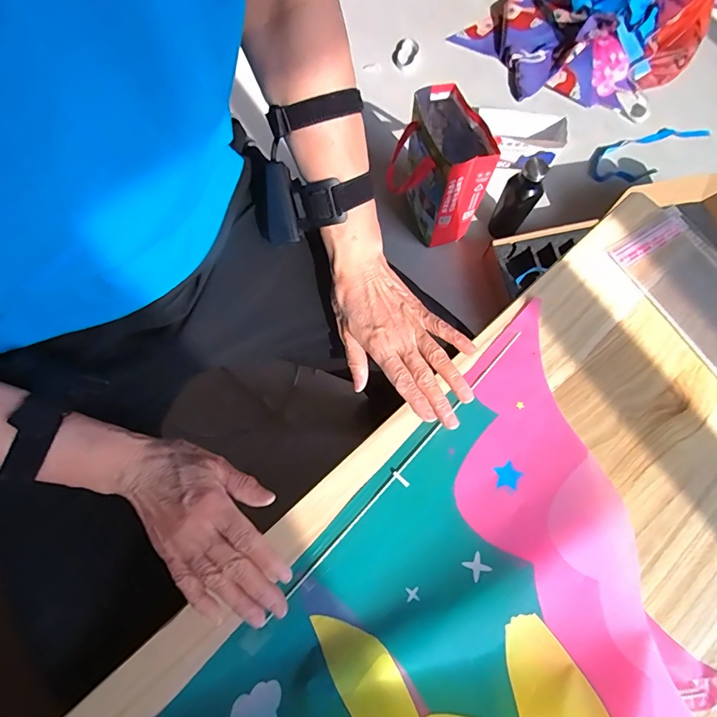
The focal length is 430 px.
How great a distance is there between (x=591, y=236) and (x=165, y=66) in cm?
43.4

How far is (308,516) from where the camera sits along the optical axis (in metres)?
0.390

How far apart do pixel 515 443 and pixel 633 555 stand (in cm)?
12.8

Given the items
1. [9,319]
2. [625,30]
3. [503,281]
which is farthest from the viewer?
[625,30]

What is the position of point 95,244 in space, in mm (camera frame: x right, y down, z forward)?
(-176, -77, 291)

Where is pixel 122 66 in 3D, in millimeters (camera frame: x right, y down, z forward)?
(-116, -143, 213)

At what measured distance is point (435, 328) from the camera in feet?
1.315

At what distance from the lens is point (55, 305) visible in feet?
1.051

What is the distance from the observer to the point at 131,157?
0.255 metres

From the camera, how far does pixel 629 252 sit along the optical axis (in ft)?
1.532

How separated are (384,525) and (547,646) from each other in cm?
15.8

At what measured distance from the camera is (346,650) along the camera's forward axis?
0.355 metres

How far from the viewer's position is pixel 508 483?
0.402m

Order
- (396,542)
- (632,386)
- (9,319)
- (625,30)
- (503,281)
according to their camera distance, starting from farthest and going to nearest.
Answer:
(625,30)
(503,281)
(632,386)
(396,542)
(9,319)

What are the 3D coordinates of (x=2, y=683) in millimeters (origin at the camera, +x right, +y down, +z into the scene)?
(-429, 392, 523)

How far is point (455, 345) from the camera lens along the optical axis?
396mm

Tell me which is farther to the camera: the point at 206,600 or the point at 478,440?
the point at 478,440

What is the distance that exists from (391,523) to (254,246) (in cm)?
29.3

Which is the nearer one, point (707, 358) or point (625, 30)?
point (707, 358)

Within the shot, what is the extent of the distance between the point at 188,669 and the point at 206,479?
0.182 metres

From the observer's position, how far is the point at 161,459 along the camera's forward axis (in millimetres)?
345

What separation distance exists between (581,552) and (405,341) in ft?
0.765
